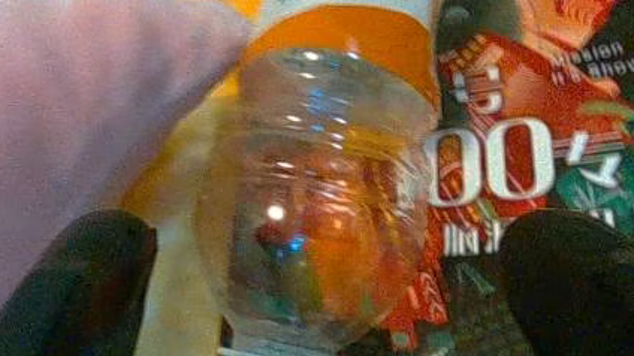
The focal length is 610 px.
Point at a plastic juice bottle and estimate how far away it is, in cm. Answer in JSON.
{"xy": [310, 213], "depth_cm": 13.3}
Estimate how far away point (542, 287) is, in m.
0.090
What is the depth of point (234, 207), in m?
0.139
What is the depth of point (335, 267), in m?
0.133
